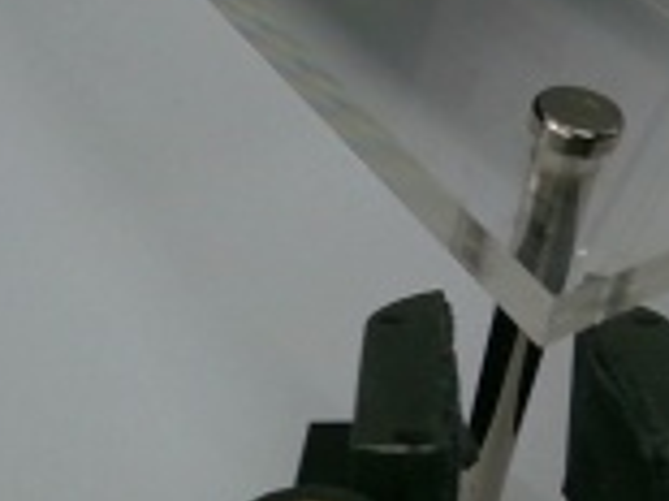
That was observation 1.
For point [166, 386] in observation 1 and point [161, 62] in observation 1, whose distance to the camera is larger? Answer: point [161, 62] in observation 1
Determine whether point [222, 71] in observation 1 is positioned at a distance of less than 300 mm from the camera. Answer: yes
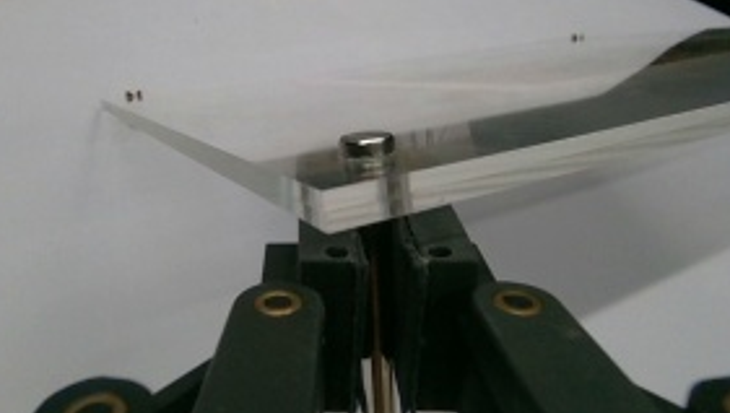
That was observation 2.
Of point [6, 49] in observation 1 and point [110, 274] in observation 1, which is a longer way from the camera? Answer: point [6, 49] in observation 1
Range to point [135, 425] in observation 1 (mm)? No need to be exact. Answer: 142
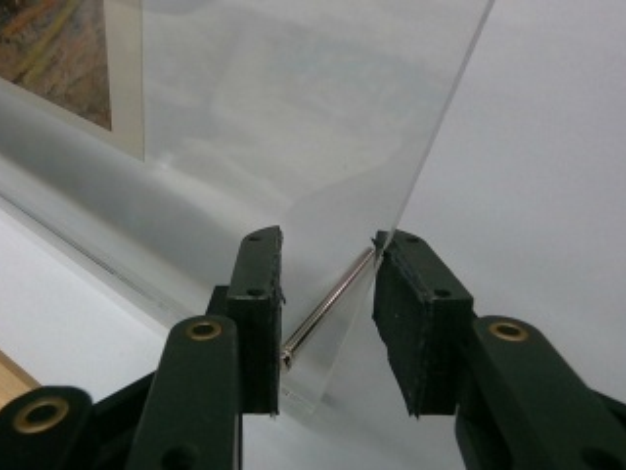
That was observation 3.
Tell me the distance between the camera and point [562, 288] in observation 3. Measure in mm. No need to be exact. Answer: 170
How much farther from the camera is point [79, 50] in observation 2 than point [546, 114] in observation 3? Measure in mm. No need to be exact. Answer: 69
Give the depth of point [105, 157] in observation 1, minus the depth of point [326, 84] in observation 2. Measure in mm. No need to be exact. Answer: -132
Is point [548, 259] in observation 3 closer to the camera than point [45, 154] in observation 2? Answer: yes
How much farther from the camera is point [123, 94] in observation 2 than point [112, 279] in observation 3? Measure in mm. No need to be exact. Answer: 108
